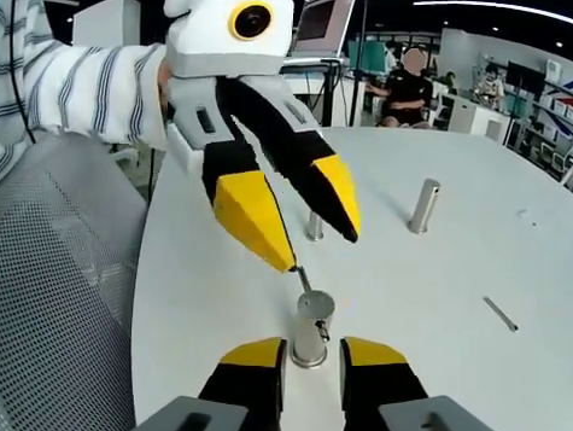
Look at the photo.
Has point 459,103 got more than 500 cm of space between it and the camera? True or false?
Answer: false
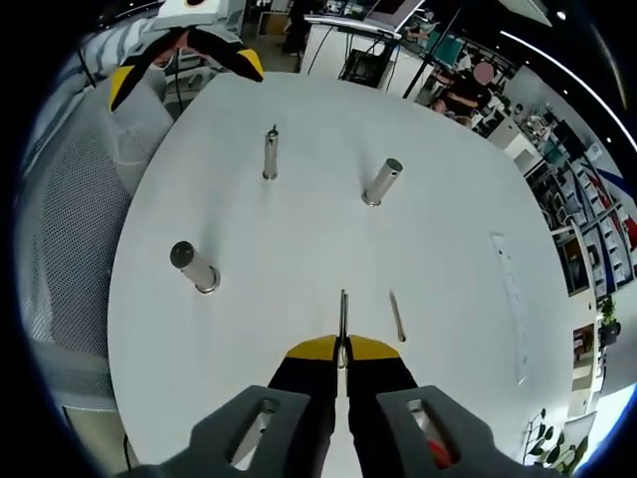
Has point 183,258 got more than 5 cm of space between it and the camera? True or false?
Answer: true
